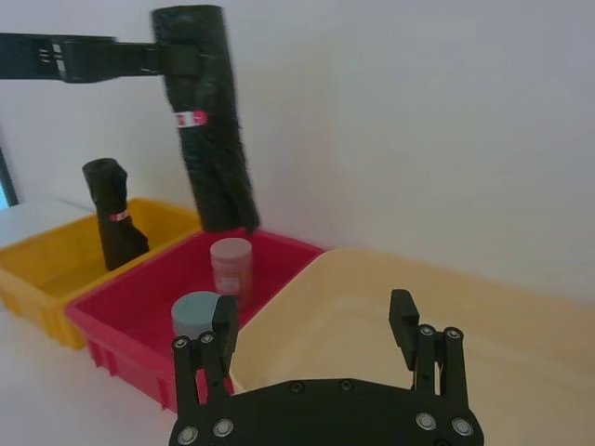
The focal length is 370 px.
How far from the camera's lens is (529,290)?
0.375 metres

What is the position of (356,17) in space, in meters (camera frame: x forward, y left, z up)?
(0.362, -0.057, 0.206)

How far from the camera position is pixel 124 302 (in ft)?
1.347

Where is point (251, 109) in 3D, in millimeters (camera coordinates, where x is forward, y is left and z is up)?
(471, 62, 148)

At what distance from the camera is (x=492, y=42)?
1.009 feet

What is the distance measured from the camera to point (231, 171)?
0.269 meters

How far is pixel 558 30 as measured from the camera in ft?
0.923

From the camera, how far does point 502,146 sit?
33.6 cm

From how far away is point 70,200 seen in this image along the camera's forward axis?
2.543 feet

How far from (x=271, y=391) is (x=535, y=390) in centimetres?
36.5

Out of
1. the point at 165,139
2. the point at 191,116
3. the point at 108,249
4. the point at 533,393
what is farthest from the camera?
the point at 165,139

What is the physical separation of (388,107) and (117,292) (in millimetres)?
354

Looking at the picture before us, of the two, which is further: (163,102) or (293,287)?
(163,102)

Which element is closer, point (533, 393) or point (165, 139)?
point (533, 393)

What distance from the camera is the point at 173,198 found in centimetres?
61.0

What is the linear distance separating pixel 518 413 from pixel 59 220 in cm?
77.8

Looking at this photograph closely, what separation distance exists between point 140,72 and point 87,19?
17.73 inches

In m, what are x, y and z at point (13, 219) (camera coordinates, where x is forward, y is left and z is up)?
(0.701, 0.554, 0.007)

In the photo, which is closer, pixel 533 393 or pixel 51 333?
pixel 533 393

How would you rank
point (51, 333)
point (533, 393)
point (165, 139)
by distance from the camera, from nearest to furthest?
1. point (533, 393)
2. point (51, 333)
3. point (165, 139)

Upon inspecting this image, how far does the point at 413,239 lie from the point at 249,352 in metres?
0.226

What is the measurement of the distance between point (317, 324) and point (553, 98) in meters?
0.324

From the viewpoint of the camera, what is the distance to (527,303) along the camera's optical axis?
37.8cm
